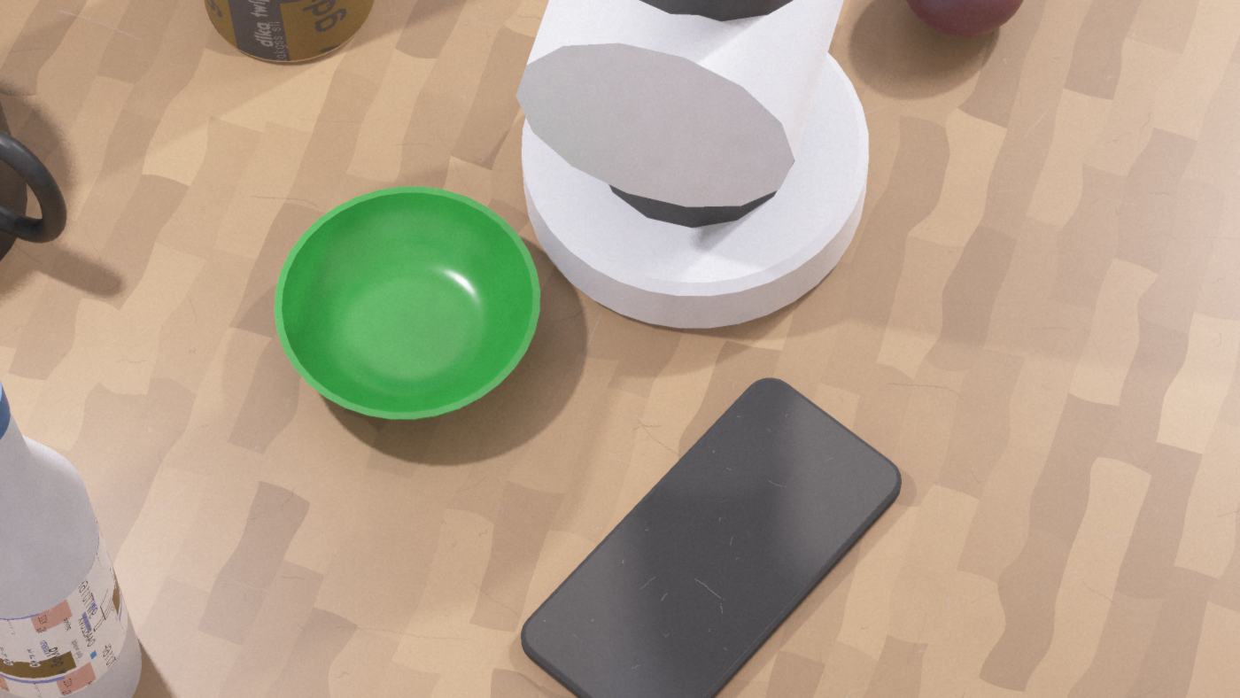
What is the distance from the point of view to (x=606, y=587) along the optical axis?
137.2cm

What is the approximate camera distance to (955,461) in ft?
4.610

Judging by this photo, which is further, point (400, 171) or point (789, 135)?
point (400, 171)

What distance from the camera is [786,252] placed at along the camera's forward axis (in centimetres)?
141.1

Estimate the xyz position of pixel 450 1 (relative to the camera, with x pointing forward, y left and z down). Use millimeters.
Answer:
(1513, 73, -150)

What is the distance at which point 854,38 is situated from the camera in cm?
150.1

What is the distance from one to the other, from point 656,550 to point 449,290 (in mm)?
147

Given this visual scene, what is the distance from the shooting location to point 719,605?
4.488 ft

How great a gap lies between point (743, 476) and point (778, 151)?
15.0cm

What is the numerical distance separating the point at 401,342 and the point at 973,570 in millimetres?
250

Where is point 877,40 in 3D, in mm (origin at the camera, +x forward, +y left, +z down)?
(1500, -110, -132)

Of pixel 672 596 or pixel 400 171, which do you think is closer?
pixel 672 596

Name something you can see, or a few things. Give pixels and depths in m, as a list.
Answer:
- bowl [406, 303]: 1.439 m

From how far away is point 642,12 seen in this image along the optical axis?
1.283 meters

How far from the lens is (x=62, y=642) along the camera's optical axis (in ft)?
4.205

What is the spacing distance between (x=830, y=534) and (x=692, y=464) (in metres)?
0.062

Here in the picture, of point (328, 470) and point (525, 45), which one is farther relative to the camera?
point (525, 45)

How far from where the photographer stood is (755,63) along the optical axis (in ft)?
4.221
